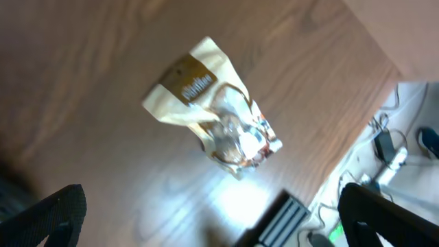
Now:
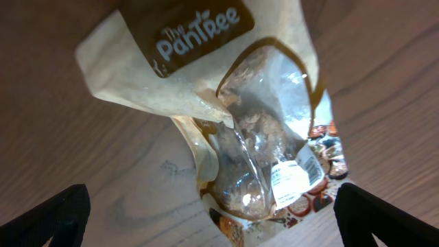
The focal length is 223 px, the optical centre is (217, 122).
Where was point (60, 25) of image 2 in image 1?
[131, 94]
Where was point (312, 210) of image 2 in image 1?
[264, 158]
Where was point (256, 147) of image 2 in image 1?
[231, 130]
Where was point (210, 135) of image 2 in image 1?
[208, 130]
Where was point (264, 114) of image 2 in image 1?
[230, 115]
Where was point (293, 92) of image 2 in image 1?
[240, 103]
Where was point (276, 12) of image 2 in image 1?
[225, 73]
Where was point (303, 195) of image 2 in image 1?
[258, 152]
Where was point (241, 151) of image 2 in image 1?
[224, 133]
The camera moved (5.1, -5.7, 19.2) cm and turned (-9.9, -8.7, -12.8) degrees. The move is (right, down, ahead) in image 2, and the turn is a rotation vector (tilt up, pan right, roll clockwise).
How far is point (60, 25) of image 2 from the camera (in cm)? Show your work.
Match in image 1: (131, 94)
Lens distortion: small
With the camera's turn undone = (131, 94) rotated by (9.9, 8.7, 12.8) degrees = (177, 41)
Disparity in x = 177 - 60 = 117 px
Pixels from centre = 177 - 217 = -40 px
Depth = (focal length * move right - pixels from centre * move ahead) / disparity = (223 * 5.1 - (-40) * 19.2) / 117 = (1137.3 - (-768)) / 117 = 1905.3 / 117 = 16.3 cm
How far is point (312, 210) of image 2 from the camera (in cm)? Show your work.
Match in image 1: (264, 158)
Lens distortion: small
With the camera's turn undone = (264, 158) rotated by (9.9, 8.7, 12.8) degrees = (294, 134)
Disparity in y = 134 - 210 = -76 px
Pixels from centre = 134 - 122 = 12 px
Depth = (focal length * move down - pixels from centre * move ahead) / disparity = (223 * (-5.7) - 12 * 19.2) / (-76) = (-1271.1 - 230.4) / (-76) = -1501.5 / (-76) = 19.8 cm
